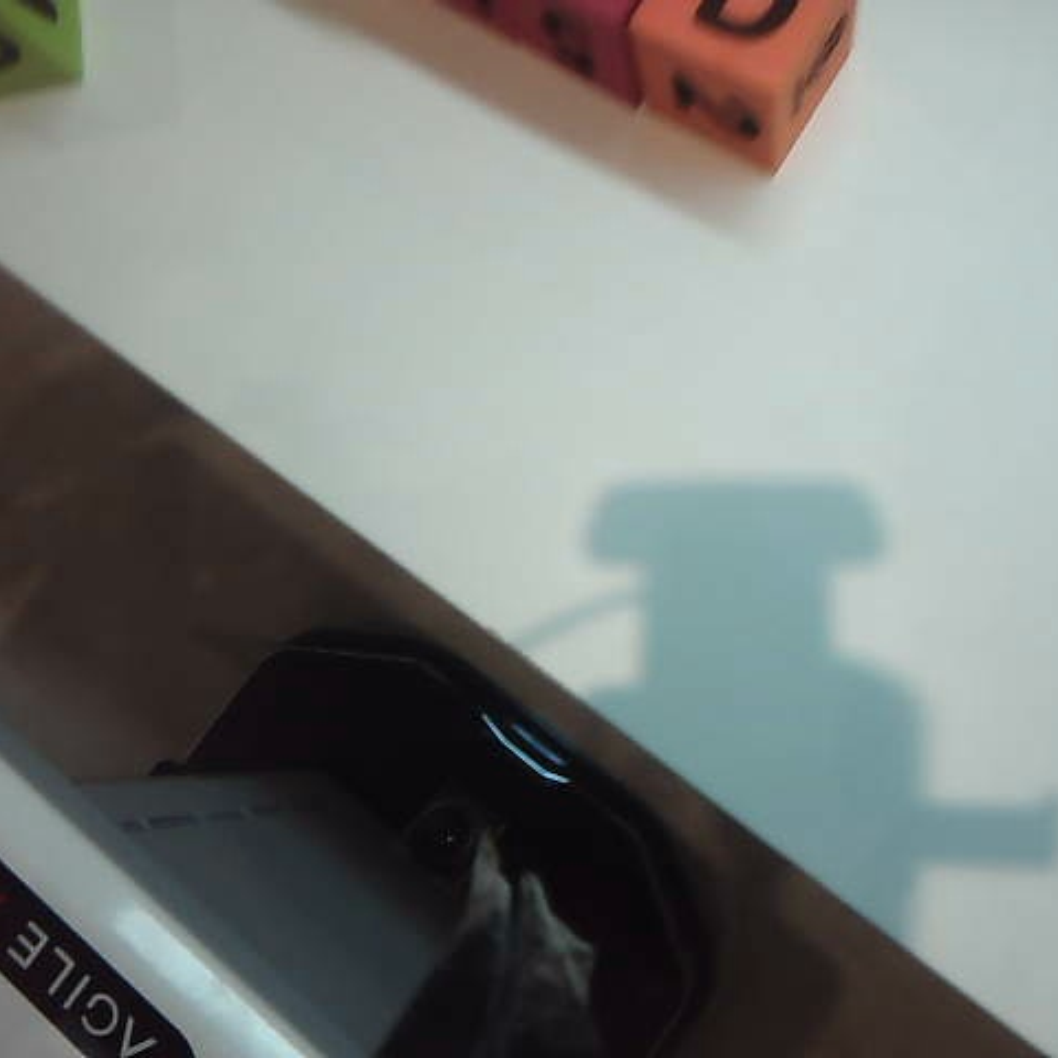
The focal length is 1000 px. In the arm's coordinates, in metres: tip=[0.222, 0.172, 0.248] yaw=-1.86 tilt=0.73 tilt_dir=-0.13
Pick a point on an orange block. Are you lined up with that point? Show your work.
Orange block: at (741, 71)
Spot straight below the gripper: (683, 767)
Gap right in the picture ≈ 0.019 m
Gap up in the picture ≈ 0.199 m
Picture right, in the arm's axes = (cos(yaw), sin(yaw)) = (cos(-1.86), sin(-1.86)) = (-0.285, -0.958)
Picture up, in the arm's axes = (-sin(yaw), cos(yaw)) = (0.958, -0.285)
Move = gap right × picture right + gap up × picture up = 0.019 × (-0.285, -0.958) + 0.199 × (0.958, -0.285) = (0.185, -0.075) m
Goal = tip + move = (0.222, 0.172) + (0.185, -0.075) = (0.407, 0.097) m
Length of the move = √(0.185² + (-0.075)²) = 0.200 m
Lined up (within 0.02 m)? 0.200 ≥ 0.02, so no
